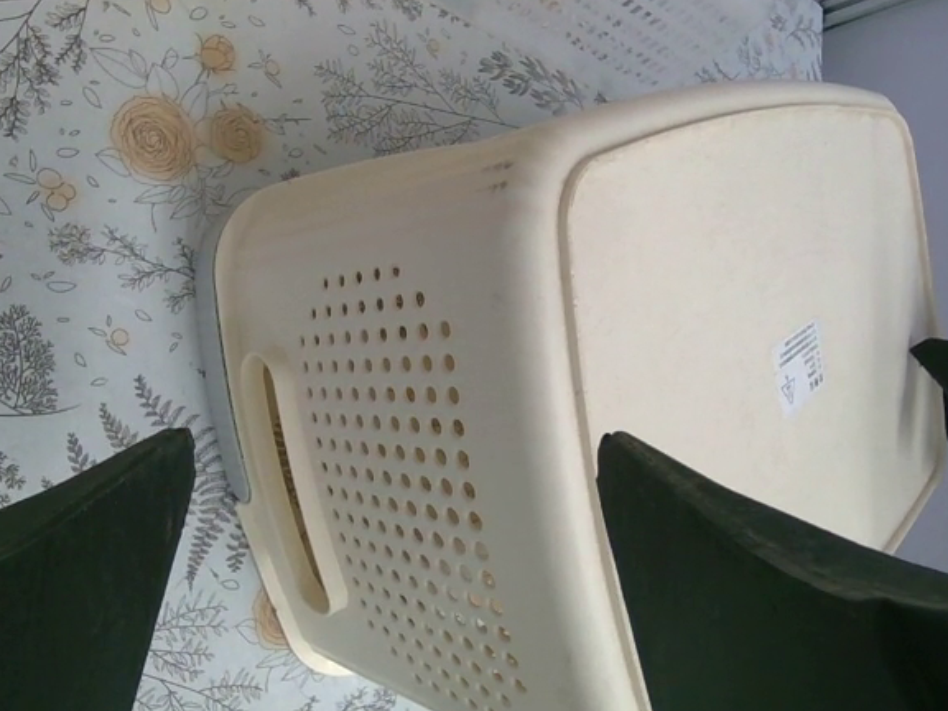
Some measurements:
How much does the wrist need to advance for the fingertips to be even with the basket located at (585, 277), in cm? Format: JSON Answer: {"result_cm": 6.7}
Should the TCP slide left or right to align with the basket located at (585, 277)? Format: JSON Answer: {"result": "right"}
